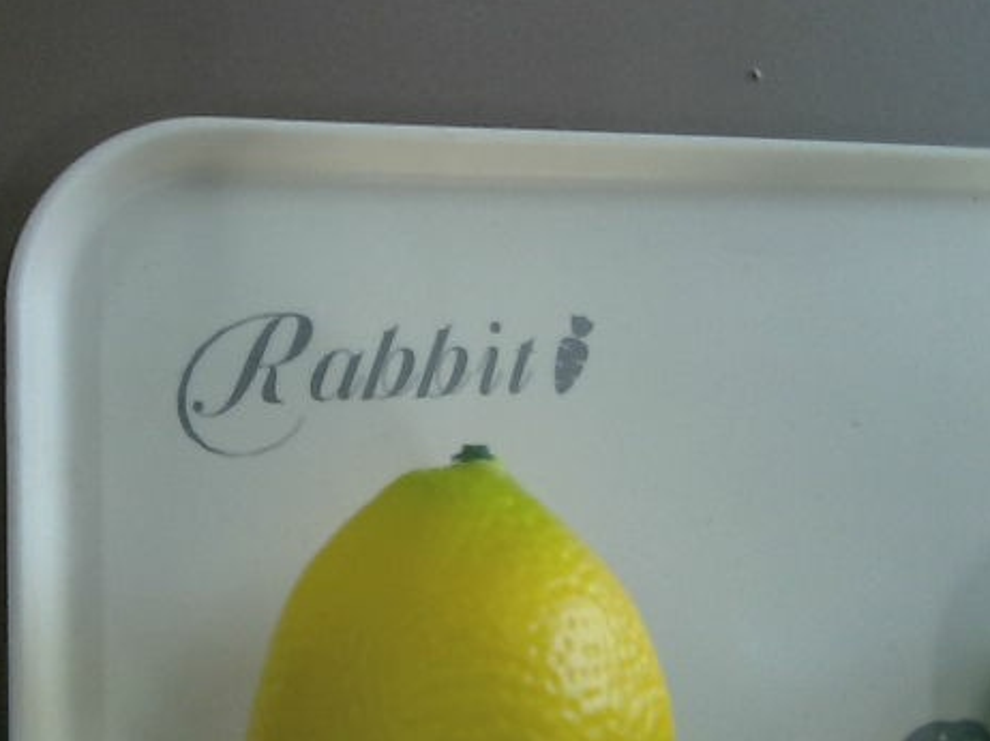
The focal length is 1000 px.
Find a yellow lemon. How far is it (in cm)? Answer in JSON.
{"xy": [459, 645], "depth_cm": 12.2}
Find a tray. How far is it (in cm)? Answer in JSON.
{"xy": [129, 343], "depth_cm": 18.9}
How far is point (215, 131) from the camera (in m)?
0.191
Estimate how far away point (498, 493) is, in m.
0.142
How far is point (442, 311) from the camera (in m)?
0.207
